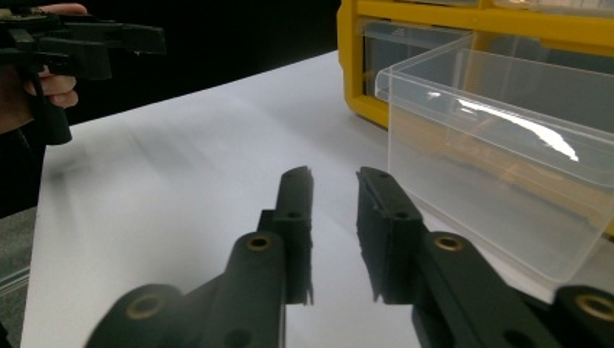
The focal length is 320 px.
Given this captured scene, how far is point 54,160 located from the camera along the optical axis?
342mm

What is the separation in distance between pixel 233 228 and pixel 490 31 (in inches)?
8.73

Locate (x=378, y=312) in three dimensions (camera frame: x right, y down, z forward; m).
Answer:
(0.039, 0.076, 0.172)

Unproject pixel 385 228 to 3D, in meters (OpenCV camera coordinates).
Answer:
(0.019, 0.013, 0.077)

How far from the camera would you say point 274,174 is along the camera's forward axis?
284mm

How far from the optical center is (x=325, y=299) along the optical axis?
181 millimetres

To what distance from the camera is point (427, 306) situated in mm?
70

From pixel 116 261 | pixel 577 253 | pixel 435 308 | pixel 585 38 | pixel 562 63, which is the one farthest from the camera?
pixel 116 261

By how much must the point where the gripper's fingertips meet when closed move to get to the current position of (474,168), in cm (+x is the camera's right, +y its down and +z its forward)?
(7.8, -0.9, 5.0)

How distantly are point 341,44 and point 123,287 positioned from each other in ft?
0.94

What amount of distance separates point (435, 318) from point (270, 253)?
0.125ft

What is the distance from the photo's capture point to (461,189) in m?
0.18

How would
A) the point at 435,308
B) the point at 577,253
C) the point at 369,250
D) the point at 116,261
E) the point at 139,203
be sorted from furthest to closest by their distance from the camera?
the point at 139,203, the point at 116,261, the point at 577,253, the point at 369,250, the point at 435,308

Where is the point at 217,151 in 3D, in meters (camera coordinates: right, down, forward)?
(-0.091, -0.023, 0.325)

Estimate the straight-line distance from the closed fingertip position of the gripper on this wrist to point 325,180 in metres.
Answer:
0.16

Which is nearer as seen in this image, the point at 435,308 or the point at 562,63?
the point at 435,308

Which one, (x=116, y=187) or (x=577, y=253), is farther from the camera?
(x=116, y=187)

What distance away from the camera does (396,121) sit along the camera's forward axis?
0.630 feet

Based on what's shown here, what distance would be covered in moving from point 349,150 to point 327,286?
152mm

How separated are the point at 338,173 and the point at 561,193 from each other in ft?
0.55

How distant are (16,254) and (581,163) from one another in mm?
1480

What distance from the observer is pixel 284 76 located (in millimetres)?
496

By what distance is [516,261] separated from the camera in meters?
0.19

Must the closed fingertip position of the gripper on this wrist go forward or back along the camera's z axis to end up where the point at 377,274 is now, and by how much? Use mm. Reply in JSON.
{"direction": "back", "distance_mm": 28}

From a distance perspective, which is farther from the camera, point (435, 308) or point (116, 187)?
point (116, 187)

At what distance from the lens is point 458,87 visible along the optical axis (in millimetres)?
223

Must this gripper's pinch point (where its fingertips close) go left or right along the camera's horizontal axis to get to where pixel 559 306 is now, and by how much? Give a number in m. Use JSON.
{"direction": "right", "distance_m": 0.038}
